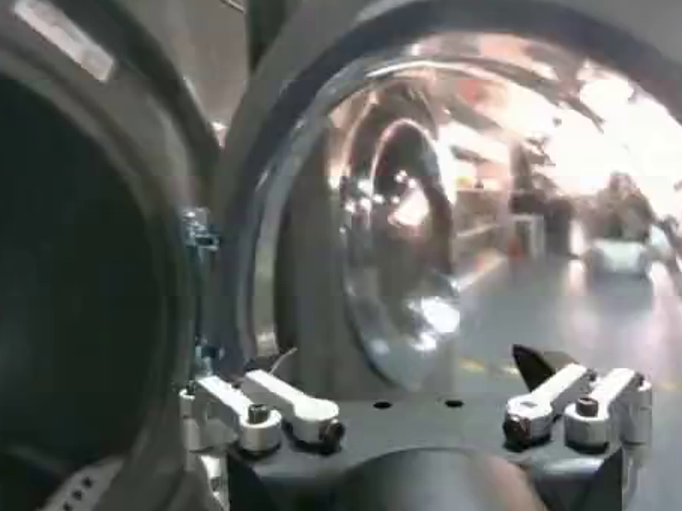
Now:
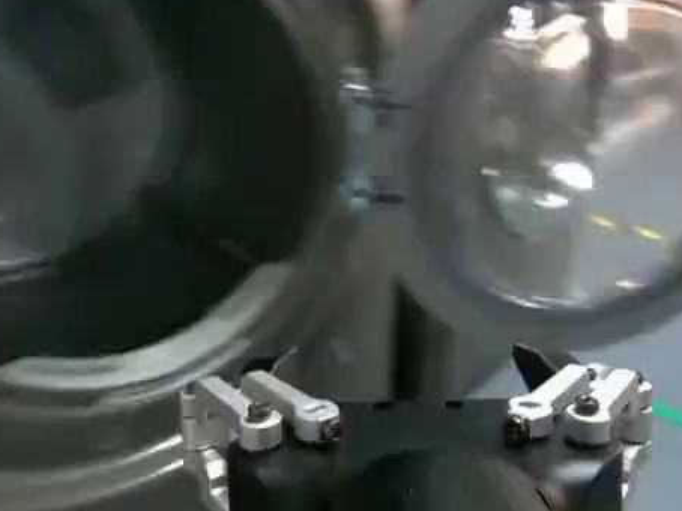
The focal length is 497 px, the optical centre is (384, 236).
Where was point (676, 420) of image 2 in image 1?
out of view
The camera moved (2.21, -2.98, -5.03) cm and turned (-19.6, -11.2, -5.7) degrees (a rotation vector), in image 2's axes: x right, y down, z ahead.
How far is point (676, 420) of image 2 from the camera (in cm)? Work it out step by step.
In image 1: out of view, so can't triangulate
Estimated depth ≈ 98.1 cm
